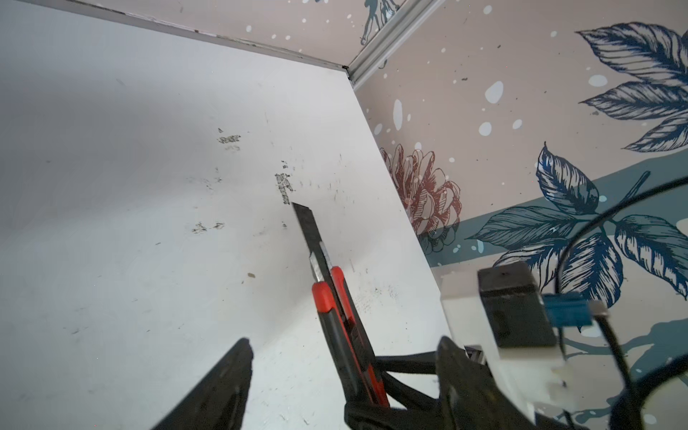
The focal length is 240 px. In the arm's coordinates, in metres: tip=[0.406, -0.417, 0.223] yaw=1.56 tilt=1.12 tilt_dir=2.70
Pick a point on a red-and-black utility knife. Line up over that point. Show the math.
Red-and-black utility knife: at (340, 321)
Where the gripper would land: (199, 349)
Offset right in the picture: about 0.049 m
Offset up in the picture: about 0.016 m
Picture right, in the arm's axes = (cos(yaw), sin(yaw)) = (cos(1.56), sin(1.56)) = (0.011, 1.000)
Picture up, in the arm's axes = (-sin(yaw), cos(yaw)) = (-1.000, 0.011)
Move = offset right * picture right + offset up * picture up = 0.049 * (0.011, 1.000) + 0.016 * (-1.000, 0.011) = (-0.015, 0.049) m
Target = tip + move = (0.406, -0.417) + (-0.015, 0.049) = (0.391, -0.368) m
Length of the move = sqrt((-0.015)^2 + 0.049^2) = 0.051 m
Lined up before the move (within 0.02 m)? 0.051 >= 0.02, so no
